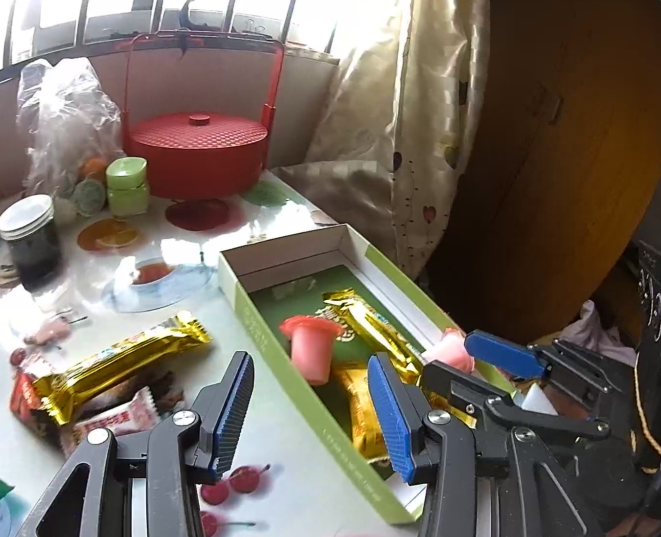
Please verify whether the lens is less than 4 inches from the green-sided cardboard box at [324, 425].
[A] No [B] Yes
[A]
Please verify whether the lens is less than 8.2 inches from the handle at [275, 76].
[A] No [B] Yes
[A]
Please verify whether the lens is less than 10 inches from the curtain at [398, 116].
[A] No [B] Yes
[A]
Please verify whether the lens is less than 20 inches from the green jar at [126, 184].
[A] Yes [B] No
[A]
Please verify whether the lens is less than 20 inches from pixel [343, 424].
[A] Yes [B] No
[A]
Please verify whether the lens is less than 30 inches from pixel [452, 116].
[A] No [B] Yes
[B]
